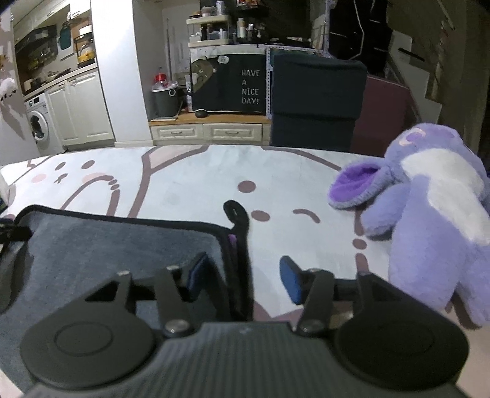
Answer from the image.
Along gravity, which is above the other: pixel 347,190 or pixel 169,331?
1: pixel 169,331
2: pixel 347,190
1
